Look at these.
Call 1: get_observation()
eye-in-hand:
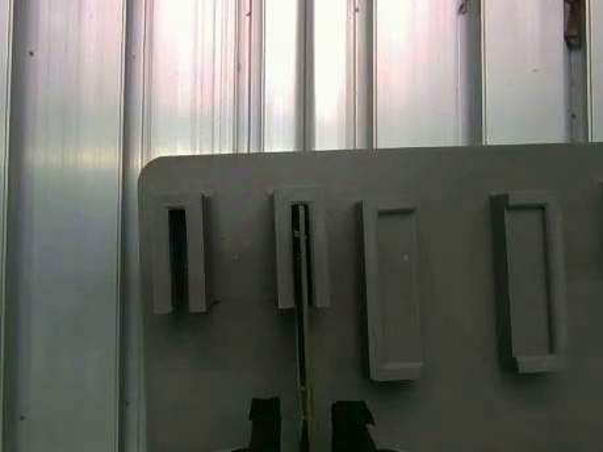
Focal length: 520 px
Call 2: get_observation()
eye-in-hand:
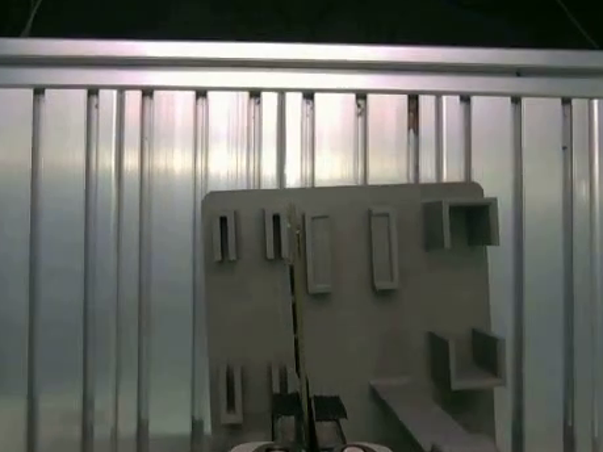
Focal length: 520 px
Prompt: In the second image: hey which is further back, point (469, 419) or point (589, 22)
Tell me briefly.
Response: I think point (589, 22).

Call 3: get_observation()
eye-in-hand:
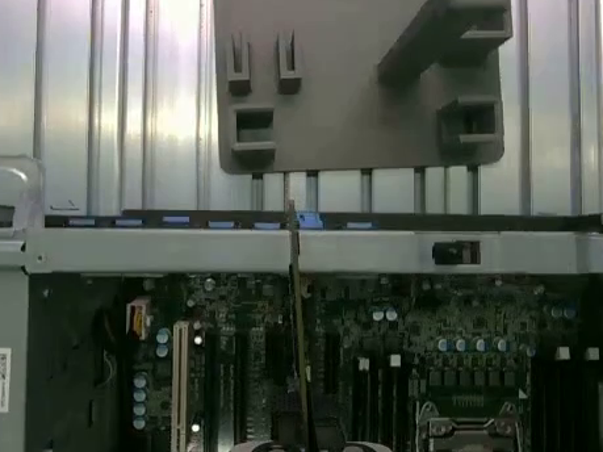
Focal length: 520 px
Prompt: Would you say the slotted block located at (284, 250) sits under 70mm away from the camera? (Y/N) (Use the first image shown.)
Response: N.

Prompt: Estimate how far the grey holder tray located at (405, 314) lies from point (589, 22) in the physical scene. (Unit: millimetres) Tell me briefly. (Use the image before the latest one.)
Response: About 1212mm apart.

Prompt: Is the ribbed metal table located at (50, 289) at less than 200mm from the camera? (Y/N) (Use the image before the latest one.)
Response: N.

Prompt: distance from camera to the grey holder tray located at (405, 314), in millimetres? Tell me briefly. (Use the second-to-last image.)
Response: Somewhere near 382mm.

